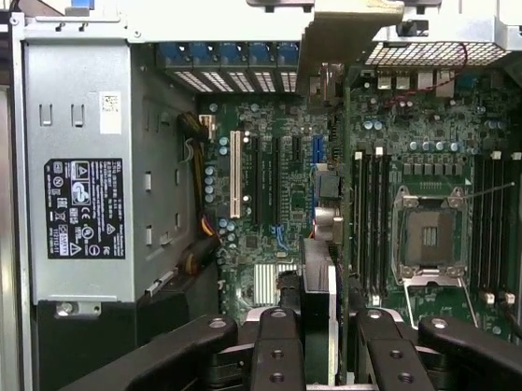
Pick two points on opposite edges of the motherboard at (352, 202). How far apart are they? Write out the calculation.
Physical span ~ 31.9 cm
Opposite edges: (204, 200), (516, 205)
Span in pixels = sqrt((516 - 204)**2 + (205 - 200)**2) = 312 px
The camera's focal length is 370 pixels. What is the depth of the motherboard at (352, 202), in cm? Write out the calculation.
Depth = focal length * physical span / span in pixels = 370 * 31.9 / 312 = 37.8 cm
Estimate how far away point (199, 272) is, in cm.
31.1
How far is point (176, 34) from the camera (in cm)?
22.3
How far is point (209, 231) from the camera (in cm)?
34.3
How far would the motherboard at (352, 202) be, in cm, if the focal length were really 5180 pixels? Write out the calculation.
Depth = focal length * physical span / span in pixels = 5180 * 31.9 / 312 = 529.6 cm
